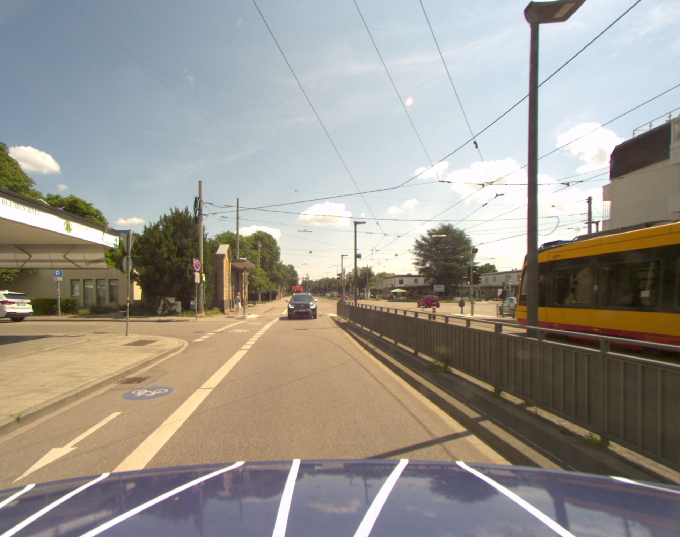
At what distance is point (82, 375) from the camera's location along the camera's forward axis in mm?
5459

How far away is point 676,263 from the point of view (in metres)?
8.46

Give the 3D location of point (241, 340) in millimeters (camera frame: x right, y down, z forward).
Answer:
(-3586, 2550, 10760)

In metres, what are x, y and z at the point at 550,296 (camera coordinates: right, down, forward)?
(6.98, 1.04, 11.89)

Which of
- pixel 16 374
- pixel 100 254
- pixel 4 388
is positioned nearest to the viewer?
pixel 4 388

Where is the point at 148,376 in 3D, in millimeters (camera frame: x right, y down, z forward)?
(-4130, 2293, 6127)

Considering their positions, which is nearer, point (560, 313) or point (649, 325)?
point (649, 325)

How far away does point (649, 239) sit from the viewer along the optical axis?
30.0 feet

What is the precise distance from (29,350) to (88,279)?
60.7ft

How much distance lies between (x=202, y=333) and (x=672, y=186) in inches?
1157

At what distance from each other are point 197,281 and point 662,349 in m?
18.2

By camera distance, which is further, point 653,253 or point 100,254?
point 100,254

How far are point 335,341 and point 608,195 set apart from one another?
29.3m

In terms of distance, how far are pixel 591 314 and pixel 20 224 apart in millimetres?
15154

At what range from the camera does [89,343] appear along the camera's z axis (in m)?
8.88

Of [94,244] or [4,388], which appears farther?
[94,244]

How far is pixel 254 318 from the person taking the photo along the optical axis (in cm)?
2174

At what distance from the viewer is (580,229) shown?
82.6 ft

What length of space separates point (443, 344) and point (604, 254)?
728cm

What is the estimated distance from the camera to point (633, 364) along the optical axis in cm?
847

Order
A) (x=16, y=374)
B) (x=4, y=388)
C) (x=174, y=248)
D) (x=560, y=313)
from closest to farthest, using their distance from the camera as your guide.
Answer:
(x=4, y=388), (x=16, y=374), (x=560, y=313), (x=174, y=248)

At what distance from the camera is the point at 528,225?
3.96 m

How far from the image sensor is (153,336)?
1118 centimetres
